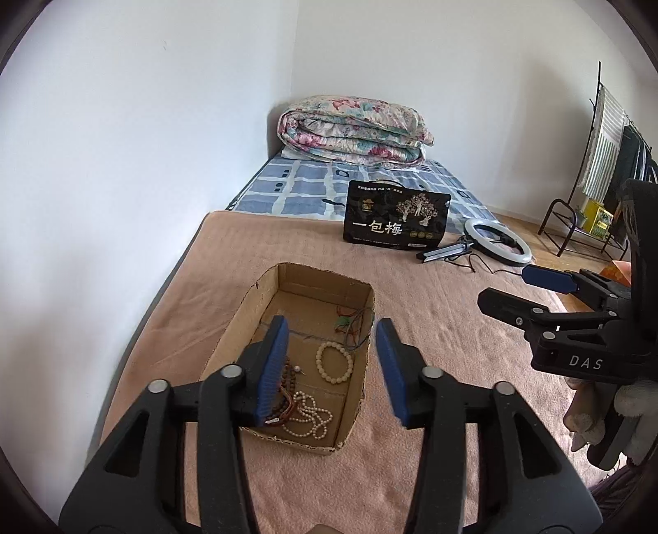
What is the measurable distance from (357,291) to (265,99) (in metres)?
0.94

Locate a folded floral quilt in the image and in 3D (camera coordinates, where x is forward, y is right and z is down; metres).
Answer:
[354, 132], at (1.073, 0.114, -0.588)

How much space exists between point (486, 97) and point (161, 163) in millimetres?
1923

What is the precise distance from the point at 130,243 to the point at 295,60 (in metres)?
1.49

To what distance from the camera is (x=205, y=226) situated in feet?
1.84

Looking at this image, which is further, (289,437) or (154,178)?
(154,178)

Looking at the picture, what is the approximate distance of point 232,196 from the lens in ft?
2.51

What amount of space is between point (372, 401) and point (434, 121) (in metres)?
1.71

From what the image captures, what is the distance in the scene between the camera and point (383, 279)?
1.647 feet

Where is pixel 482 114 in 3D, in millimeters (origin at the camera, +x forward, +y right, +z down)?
(1344, 1081, -1020)

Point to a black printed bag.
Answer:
[395,216]

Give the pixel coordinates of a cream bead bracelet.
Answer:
(334, 362)

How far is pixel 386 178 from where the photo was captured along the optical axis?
1.05 m

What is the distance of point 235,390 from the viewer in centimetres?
7.2

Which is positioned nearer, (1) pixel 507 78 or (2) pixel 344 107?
(2) pixel 344 107

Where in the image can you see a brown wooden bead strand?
(288, 386)

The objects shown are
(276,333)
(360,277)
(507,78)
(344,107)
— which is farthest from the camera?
(507,78)

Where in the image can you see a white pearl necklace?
[309,417]

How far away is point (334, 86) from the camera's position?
131.3cm

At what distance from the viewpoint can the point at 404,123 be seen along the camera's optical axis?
1.01 metres

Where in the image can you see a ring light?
(500, 245)

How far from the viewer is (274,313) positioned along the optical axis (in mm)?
394

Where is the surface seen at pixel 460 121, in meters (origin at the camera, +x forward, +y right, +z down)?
(1.399, 0.901, -0.949)
